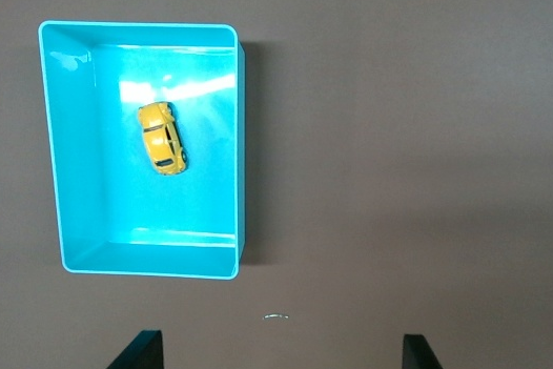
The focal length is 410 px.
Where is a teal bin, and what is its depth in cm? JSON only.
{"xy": [131, 219], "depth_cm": 63.8}
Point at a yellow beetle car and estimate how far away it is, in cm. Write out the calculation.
Position in the image: (164, 148)
Opposite edges: (151, 104), (172, 174)
Apparent size = sqrt((172 - 151)^2 + (174 - 104)^2) = 73 px
Actual size: about 10.2 cm
Distance from the camera = focal length * actual size / apparent size = 410 * 10.2 / 73 = 57.3 cm
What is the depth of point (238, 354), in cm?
69.2
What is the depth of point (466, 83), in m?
0.578
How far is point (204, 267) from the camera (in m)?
0.579
